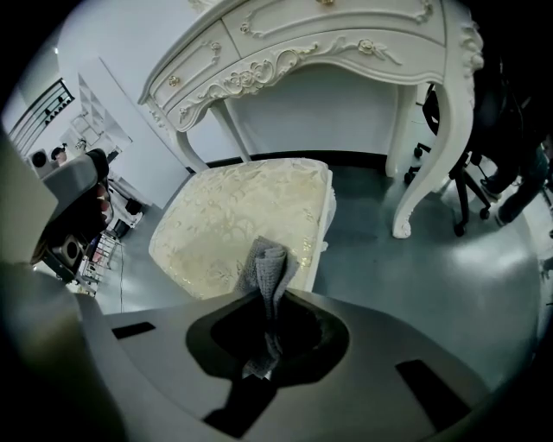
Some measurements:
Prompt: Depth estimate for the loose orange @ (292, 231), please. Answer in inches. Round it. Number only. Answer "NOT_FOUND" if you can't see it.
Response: NOT_FOUND

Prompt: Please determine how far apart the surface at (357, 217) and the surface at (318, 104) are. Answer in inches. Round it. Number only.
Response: 23

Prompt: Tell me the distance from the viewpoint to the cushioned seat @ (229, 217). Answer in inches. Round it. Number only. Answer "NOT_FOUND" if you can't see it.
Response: 7

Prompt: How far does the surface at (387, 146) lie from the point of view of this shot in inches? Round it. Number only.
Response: 20

